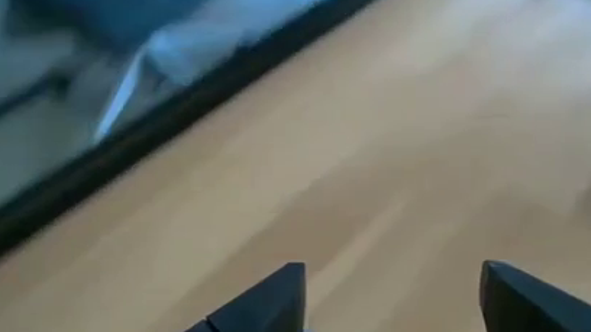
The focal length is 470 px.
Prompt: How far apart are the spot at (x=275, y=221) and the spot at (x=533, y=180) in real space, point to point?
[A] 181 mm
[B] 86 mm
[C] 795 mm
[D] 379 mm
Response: A

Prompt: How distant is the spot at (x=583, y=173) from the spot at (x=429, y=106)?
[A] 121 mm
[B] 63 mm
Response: A

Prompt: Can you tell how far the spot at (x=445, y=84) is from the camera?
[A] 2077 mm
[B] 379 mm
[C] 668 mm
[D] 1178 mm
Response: B

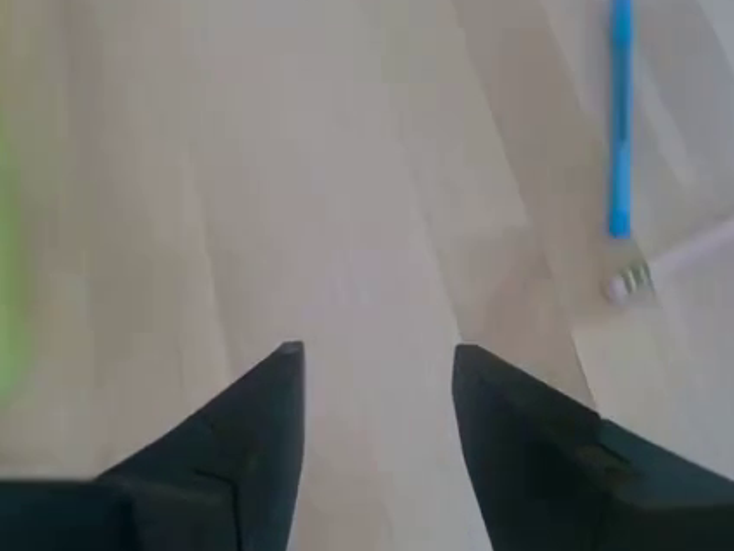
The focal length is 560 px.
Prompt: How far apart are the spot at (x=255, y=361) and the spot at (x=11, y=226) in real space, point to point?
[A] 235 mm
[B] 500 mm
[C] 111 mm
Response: C

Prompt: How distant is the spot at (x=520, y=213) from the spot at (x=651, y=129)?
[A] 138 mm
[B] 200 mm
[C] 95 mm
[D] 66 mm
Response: C

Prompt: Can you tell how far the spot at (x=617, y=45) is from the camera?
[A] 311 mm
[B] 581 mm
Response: A

